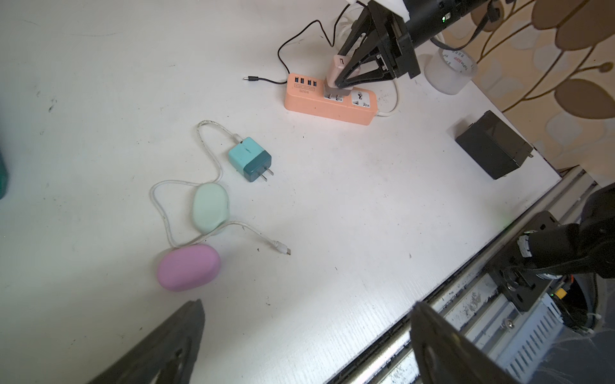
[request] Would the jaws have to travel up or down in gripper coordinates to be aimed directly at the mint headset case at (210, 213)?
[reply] It's down.
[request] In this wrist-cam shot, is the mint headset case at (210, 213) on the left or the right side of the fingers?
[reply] It's left for the mint headset case at (210, 213).
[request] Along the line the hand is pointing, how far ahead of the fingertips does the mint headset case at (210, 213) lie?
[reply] Around 14.9cm forward.
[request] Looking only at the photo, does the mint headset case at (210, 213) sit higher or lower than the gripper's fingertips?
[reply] The mint headset case at (210, 213) is higher in the photo.
